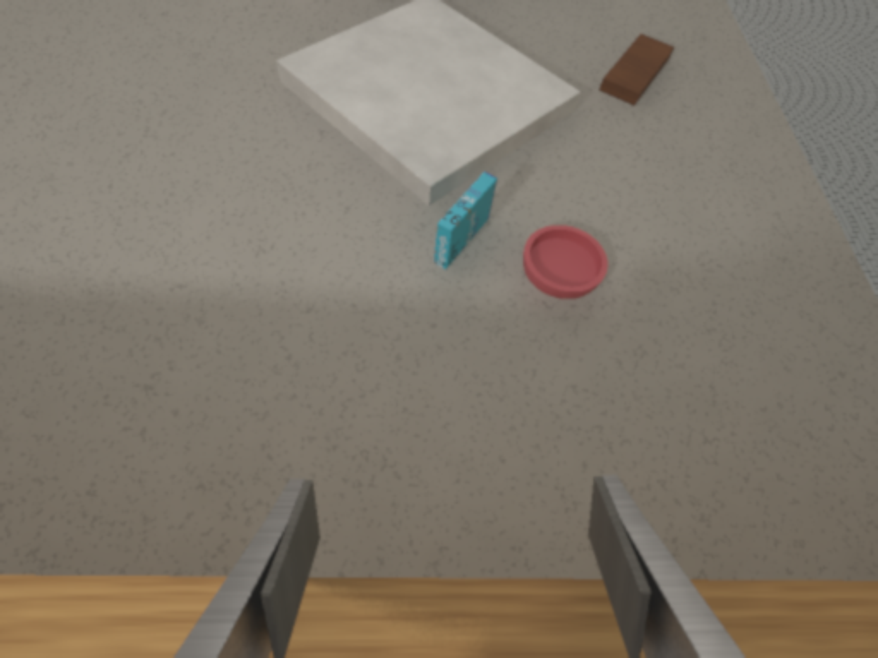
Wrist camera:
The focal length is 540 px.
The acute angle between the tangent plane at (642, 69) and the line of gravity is 89 deg.
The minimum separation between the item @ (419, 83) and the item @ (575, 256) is 3.4 in.
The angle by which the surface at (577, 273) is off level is 0 deg.
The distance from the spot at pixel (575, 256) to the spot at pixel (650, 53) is 11.9 in.
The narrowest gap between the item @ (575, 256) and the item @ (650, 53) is 8.1 in.
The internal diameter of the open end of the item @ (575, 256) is 2.3 in.
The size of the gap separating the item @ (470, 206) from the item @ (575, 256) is 1.6 in.
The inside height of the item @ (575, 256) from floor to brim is 0.4 in.
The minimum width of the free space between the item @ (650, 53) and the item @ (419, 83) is 1.9 in.
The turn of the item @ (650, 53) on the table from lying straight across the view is 57 deg.
